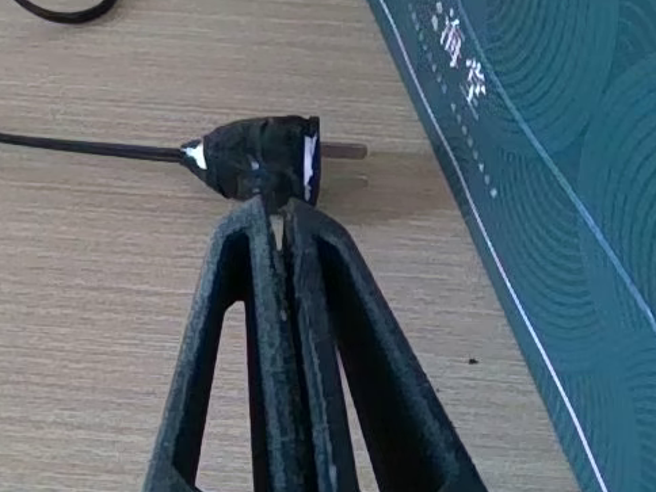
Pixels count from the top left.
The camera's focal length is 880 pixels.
From where the picture was taken, the surface at (514, 443) is about 10.0 inches away.
From where the picture was taken, the surface at (6, 19) is about 12.8 inches away.
From where the picture was taken, the surface at (49, 23) is about 12.9 inches away.
